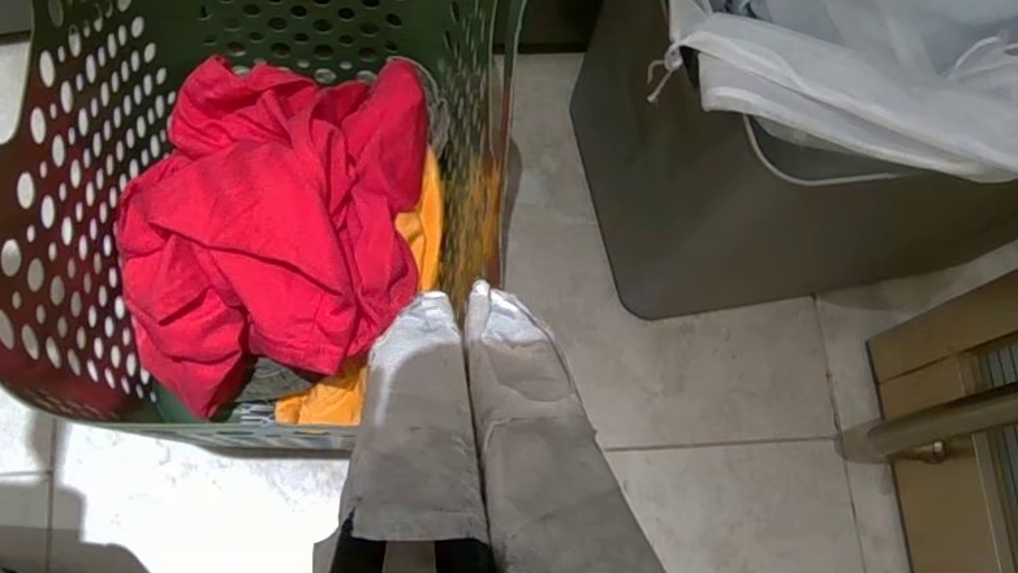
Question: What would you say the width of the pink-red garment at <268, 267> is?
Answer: 0.201 m.

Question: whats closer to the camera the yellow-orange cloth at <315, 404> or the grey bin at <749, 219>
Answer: The grey bin.

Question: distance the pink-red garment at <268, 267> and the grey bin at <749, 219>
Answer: 0.301 m.

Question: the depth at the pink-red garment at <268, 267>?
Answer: 0.534 m.

